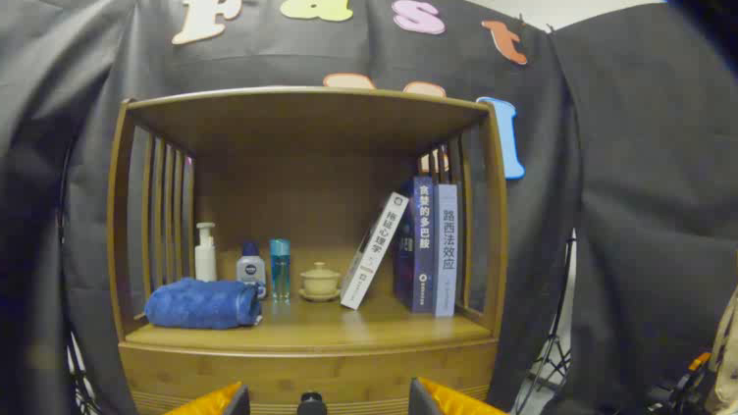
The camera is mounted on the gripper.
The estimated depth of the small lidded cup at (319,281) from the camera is 60.8cm.
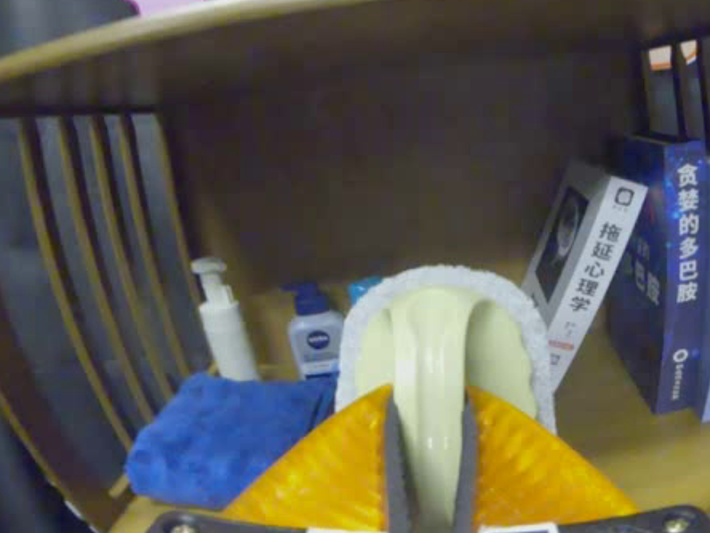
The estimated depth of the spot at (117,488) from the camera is 37.2cm.
